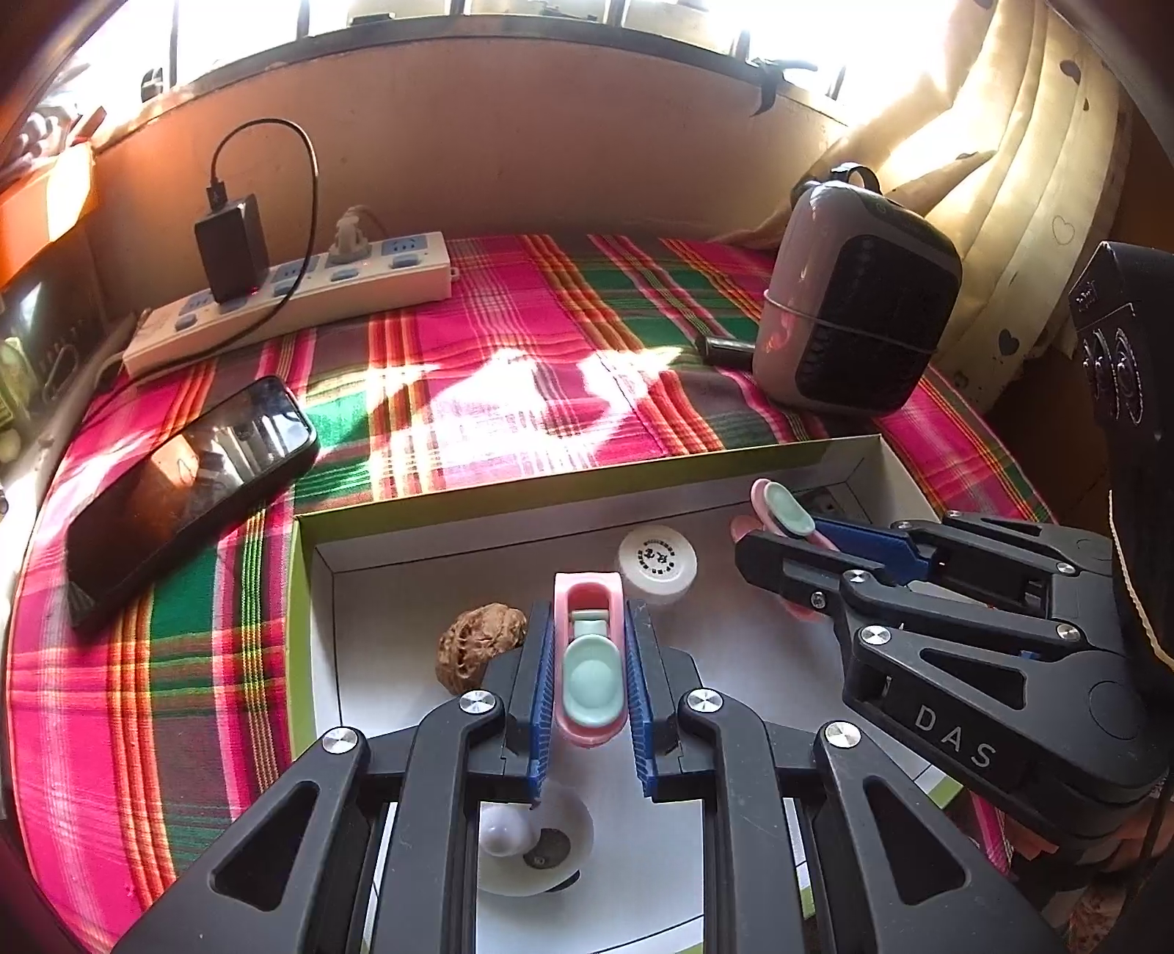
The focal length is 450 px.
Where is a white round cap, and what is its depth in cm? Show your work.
Position in the image: (657, 562)
Edges: (643, 525), (673, 601)
Size in pixels = √((673 − 643)² + (601 − 525)²) = 82 px
Real size ≈ 2.7 cm
Depth = focal length × real size / size in pixels = 450 × 2.7 / 82 = 14.8 cm
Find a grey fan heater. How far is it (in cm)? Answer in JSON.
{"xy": [859, 294], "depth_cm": 17.4}
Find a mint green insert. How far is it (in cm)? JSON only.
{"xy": [589, 665], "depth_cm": 10.1}
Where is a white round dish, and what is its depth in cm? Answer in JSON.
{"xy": [533, 845], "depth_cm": 8.6}
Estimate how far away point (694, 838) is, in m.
0.107
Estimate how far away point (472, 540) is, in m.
0.150
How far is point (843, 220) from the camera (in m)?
0.152
